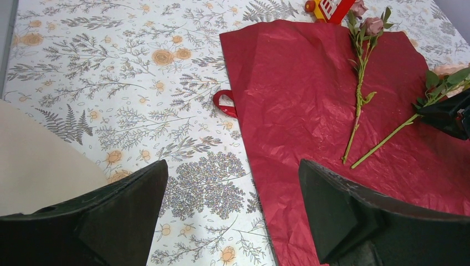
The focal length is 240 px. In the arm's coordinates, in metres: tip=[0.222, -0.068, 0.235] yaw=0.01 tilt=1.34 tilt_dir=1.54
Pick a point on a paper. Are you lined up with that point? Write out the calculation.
Paper: at (292, 75)
Spot straight below the gripper: (204, 216)
Gap right in the image: about 0.157 m
Gap up in the image: about 0.271 m
Image right, in the arm's axes = (cos(yaw), sin(yaw)) = (cos(0.01), sin(0.01)) = (1.000, 0.010)
Image up, in the arm's axes = (-sin(yaw), cos(yaw)) = (-0.010, 1.000)
Move = gap right * image right + gap up * image up = 0.157 * (1.000, 0.010) + 0.271 * (-0.010, 1.000) = (0.154, 0.273) m
New position = tip + move = (0.222, -0.068) + (0.154, 0.273) = (0.376, 0.205) m
Length of the move = sqrt(0.154^2 + 0.273^2) = 0.313 m
Lined up (within 0.02 m)? 0.313 >= 0.02, so no
